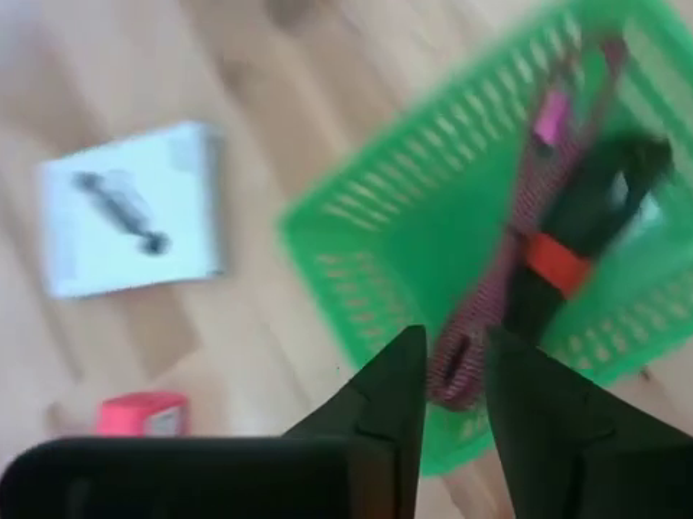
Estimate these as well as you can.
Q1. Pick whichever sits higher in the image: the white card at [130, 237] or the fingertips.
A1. the white card at [130, 237]

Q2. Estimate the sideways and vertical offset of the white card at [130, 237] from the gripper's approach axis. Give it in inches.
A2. 6.6 to the left, then 0.9 down

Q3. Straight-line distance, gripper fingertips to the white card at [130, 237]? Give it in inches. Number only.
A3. 9.1

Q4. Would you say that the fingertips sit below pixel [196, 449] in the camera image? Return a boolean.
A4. false

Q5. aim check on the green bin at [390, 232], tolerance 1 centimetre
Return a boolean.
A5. false

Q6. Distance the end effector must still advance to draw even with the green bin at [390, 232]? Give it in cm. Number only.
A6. 11.9

